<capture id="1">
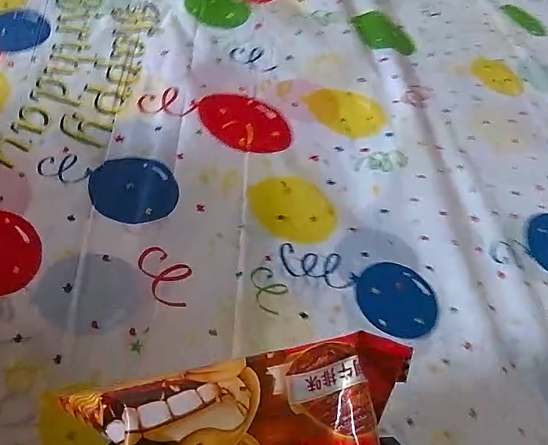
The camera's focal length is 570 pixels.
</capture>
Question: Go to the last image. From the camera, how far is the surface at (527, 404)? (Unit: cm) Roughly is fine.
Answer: 26 cm

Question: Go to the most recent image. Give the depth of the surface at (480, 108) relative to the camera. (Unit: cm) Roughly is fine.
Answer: 37 cm

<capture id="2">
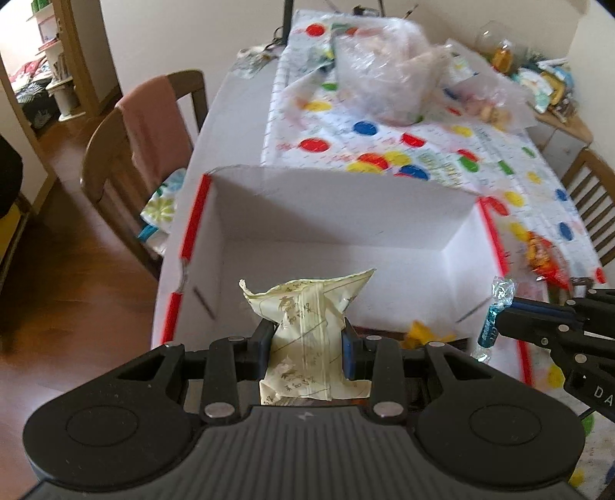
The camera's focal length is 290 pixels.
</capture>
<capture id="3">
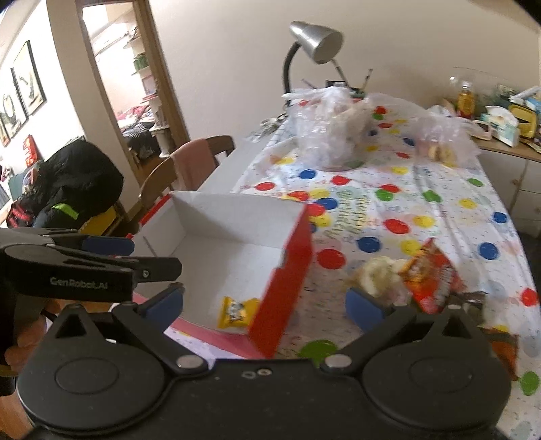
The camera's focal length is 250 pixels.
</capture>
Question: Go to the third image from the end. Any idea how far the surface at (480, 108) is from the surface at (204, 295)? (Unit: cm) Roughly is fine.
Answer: 24 cm

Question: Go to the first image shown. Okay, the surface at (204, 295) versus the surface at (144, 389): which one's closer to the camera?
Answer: The surface at (144, 389)

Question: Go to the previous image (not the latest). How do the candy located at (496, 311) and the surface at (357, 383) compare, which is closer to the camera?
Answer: The surface at (357, 383)

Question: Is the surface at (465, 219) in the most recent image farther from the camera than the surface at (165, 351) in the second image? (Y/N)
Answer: Y

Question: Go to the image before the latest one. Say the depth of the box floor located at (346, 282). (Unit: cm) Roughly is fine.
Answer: 13 cm

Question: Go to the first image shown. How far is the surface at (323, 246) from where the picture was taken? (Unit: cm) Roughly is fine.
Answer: 28 cm

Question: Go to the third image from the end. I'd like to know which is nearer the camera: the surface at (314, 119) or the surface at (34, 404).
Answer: The surface at (34, 404)

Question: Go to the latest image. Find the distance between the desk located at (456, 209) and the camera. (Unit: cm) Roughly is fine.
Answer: 42 cm

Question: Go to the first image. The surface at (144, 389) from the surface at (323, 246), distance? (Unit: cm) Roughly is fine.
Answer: 16 cm

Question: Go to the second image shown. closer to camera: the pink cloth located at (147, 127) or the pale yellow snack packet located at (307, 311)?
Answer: The pale yellow snack packet

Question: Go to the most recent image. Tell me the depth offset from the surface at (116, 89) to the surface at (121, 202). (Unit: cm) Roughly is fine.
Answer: -92 cm

